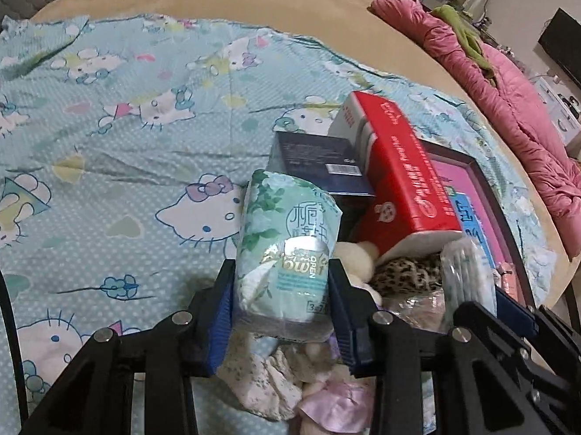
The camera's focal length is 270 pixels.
the green floral tissue pack at (286, 237) width, estimated: 3.8 centimetres
nearer to lens (the floral cloth at (260, 378) / the Hello Kitty sheet at (89, 154)): The floral cloth
front-most of the cream plush toy at (352, 259), the green floral tissue pack at (286, 237): The green floral tissue pack
